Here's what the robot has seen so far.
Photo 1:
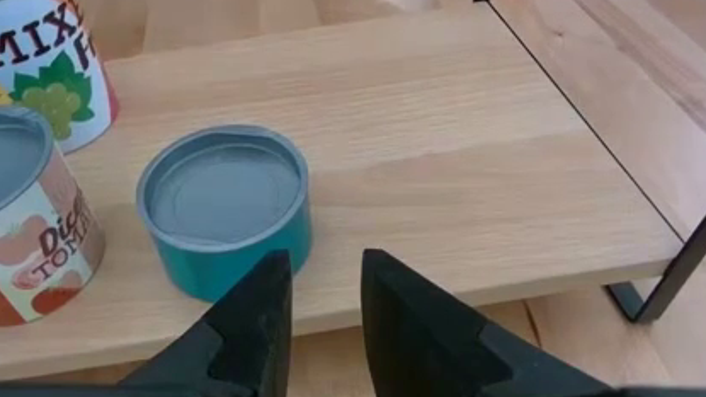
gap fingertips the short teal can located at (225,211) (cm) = 9.8
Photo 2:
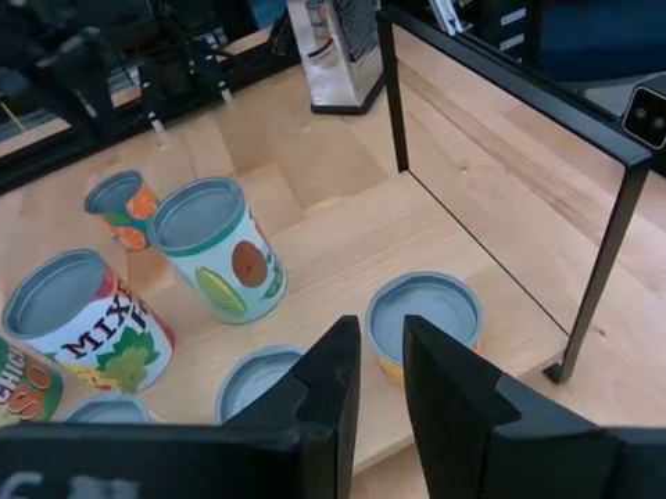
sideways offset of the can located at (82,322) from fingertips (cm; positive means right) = -15.4
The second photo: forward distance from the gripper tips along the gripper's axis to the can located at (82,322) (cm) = 12.6
